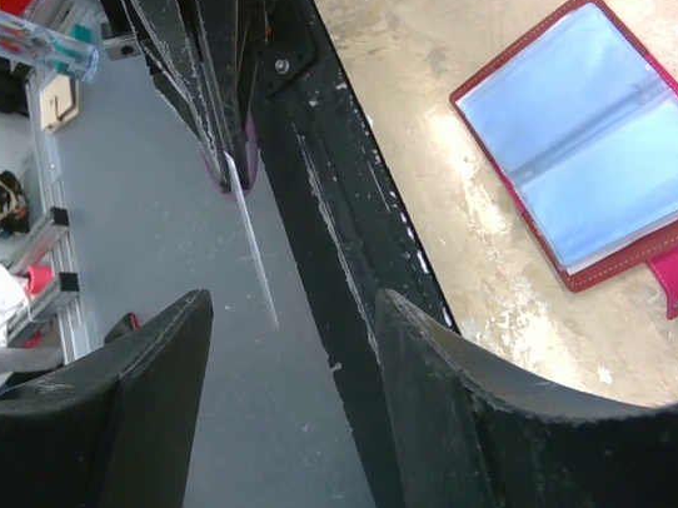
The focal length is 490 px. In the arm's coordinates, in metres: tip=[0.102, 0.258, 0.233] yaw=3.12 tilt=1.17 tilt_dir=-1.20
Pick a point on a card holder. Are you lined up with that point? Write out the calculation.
Card holder: pixel (608, 103)
Spot straight below the gripper: (523, 303)
Error right in the image ≈ 0.059 m
Error up in the image ≈ 0.112 m
Image right, in the arm's axes = (cos(yaw), sin(yaw)) = (cos(3.12), sin(3.12)) = (-1.000, 0.022)
Image up, in the arm's axes = (-sin(yaw), cos(yaw)) = (-0.022, -1.000)
Move = error right × image right + error up × image up = 0.059 × (-1.000, 0.022) + 0.112 × (-0.022, -1.000) = (-0.061, -0.111) m
Target = tip + move = (0.102, 0.258) + (-0.061, -0.111) = (0.041, 0.147) m
Length of the move = √((-0.061)² + (-0.111)²) = 0.127 m
Lined up (within 0.02 m)? 0.127 ≥ 0.02, so no
